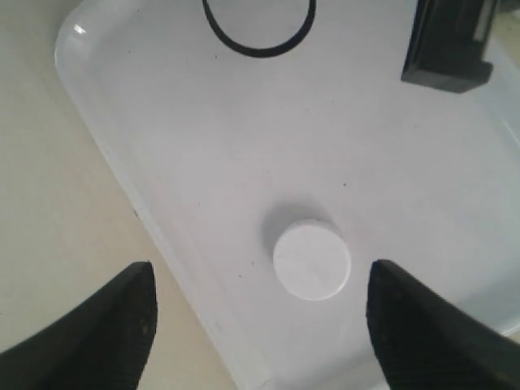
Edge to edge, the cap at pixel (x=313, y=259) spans 4 centimetres.
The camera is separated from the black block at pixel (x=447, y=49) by 11 centimetres.
